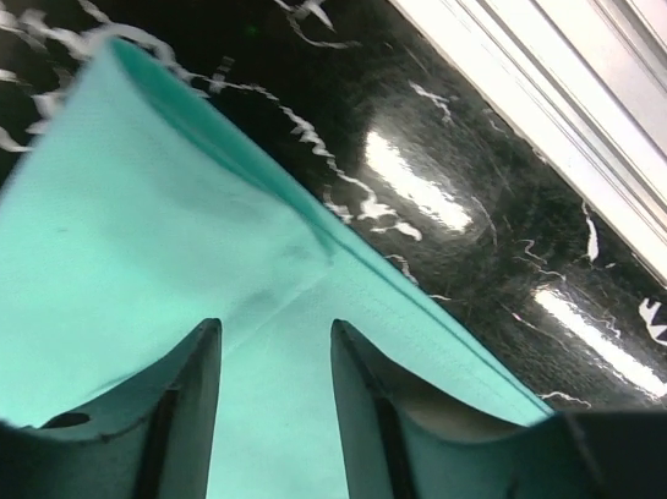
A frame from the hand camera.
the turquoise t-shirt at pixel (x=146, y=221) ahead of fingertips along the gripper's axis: 50 millimetres
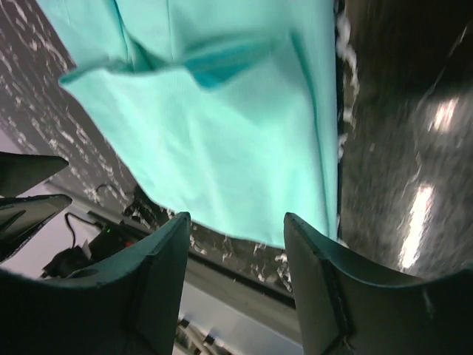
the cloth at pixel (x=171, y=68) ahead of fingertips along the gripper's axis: 85 millimetres
